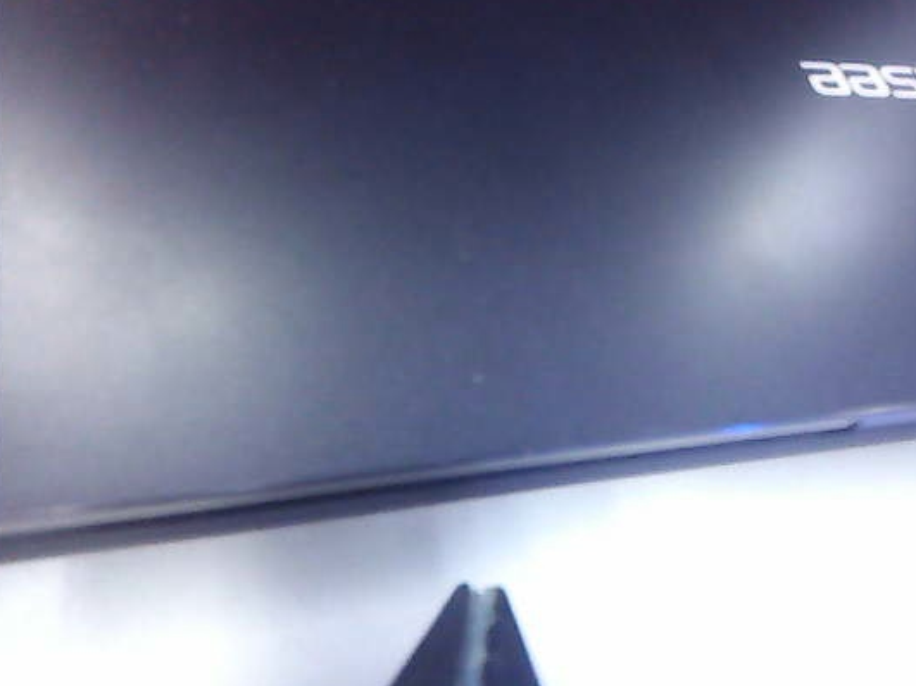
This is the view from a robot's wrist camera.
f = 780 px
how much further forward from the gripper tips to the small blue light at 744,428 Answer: 2.1 centimeters
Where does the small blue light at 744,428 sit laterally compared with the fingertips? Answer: 3.5 centimeters right
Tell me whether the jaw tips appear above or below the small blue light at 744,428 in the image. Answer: below
